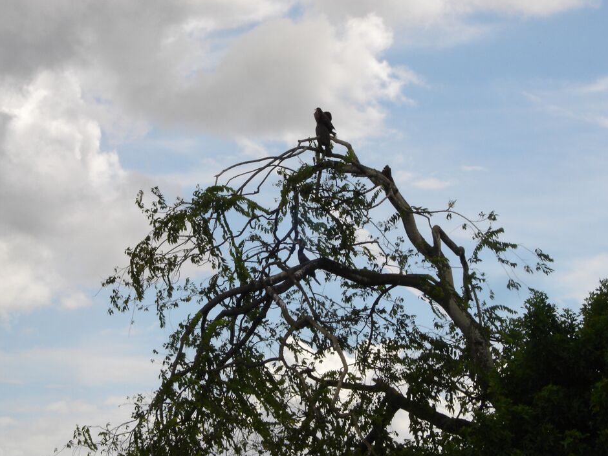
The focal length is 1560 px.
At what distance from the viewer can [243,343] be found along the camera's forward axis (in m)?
20.3

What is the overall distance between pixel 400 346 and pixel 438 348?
584 millimetres

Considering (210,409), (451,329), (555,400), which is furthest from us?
(451,329)

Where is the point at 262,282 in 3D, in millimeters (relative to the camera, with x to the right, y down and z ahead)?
(-514, 681, 19530)

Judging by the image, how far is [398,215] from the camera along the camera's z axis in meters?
22.1

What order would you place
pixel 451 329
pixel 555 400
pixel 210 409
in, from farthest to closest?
pixel 451 329 > pixel 210 409 > pixel 555 400

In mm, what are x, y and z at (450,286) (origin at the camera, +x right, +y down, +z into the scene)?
(1923, 773, 20480)

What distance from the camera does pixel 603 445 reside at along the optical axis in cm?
1260

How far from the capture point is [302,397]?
650 inches

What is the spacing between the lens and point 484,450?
13.7 meters

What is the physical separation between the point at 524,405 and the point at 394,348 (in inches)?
251

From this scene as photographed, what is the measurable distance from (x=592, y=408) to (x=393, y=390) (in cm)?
612

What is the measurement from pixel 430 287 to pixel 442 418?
191 cm

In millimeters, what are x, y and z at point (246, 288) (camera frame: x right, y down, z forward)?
(-740, 786, 20154)

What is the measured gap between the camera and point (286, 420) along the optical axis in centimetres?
1616

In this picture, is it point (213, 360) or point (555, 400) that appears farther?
point (213, 360)

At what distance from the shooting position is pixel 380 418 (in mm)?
16648

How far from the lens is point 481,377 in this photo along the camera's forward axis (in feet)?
56.1

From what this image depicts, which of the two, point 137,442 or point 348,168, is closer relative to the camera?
point 137,442

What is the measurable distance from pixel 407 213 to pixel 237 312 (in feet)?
10.3

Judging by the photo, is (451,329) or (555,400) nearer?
(555,400)

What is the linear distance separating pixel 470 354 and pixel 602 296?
492 cm

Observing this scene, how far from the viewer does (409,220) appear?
22086mm
